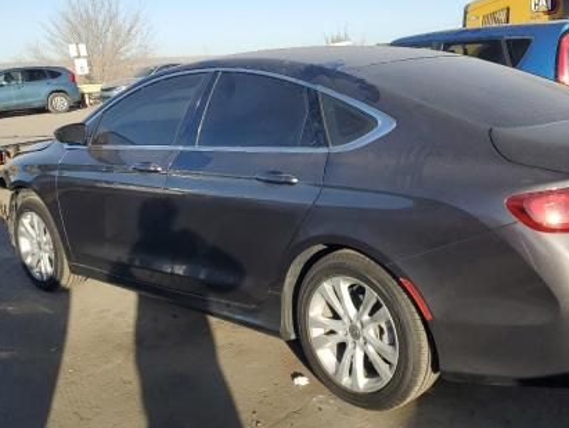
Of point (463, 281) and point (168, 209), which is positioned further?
point (168, 209)

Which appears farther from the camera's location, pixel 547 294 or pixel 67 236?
pixel 67 236

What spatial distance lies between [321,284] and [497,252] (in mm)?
909

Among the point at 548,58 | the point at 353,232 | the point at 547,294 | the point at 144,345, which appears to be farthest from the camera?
the point at 548,58

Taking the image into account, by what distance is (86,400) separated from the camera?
358 centimetres

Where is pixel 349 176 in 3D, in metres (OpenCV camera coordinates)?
(0.29, -0.17, 3.06)

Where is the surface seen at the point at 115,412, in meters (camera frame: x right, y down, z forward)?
(-0.82, 0.97, 3.44)

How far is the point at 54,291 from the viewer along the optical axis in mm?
5288

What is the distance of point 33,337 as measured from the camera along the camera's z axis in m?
4.46

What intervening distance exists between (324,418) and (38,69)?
23640 mm

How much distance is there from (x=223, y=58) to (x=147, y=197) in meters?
0.91

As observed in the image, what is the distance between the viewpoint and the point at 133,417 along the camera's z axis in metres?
3.36

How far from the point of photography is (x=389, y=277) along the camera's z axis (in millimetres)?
2892

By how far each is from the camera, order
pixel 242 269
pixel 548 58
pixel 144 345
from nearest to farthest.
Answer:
pixel 242 269 < pixel 144 345 < pixel 548 58

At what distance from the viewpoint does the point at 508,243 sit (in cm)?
252

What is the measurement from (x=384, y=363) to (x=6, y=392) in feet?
6.64

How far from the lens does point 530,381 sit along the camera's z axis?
103 inches

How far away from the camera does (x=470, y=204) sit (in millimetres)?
2626

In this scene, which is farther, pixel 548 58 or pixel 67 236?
pixel 548 58

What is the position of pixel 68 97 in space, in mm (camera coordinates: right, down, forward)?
(-7469, -4034, 24983)

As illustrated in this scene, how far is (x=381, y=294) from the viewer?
2938 mm

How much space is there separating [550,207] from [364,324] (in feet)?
3.29

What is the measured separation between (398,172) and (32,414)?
2141 millimetres
